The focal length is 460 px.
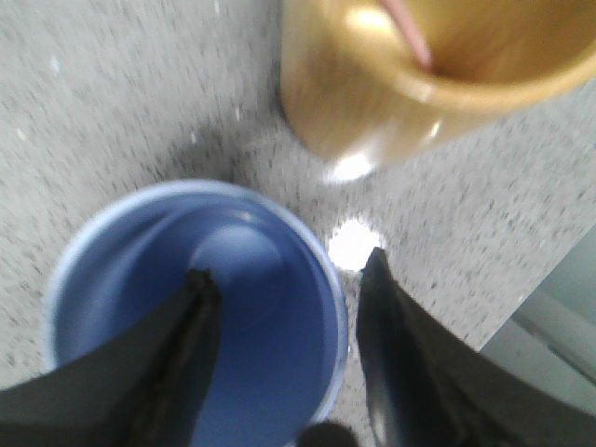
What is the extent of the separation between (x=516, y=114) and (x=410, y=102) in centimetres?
16.0

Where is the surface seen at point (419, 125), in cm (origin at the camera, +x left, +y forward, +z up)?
(-3.1, 11.7, 2.0)

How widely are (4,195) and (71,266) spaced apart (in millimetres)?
132

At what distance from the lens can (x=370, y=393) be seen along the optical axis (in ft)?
0.366

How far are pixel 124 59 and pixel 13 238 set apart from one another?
100 mm

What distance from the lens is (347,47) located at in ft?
0.306

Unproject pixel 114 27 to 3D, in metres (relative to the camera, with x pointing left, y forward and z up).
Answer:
(0.089, 0.221, 0.084)

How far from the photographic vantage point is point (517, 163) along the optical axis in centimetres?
22.9

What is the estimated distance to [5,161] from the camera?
0.218 m

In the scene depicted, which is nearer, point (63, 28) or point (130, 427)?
point (130, 427)

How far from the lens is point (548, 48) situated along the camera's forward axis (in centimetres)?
12.7

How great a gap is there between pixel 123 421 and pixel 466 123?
0.320 feet

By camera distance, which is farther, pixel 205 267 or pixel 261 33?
pixel 261 33

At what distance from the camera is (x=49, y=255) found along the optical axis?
21.9 centimetres

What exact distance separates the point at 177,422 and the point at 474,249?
179mm

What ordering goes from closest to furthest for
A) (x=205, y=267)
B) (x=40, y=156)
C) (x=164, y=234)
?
(x=164, y=234)
(x=205, y=267)
(x=40, y=156)

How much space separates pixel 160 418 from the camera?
0.259ft

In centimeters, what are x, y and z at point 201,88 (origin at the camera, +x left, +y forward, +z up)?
(4.7, 22.3, 5.5)

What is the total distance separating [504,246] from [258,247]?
12.5cm

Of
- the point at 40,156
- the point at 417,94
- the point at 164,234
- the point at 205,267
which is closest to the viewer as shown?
the point at 417,94

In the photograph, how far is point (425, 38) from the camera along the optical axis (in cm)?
21.8

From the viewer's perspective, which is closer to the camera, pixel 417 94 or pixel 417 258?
pixel 417 94

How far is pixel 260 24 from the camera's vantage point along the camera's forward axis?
0.735ft
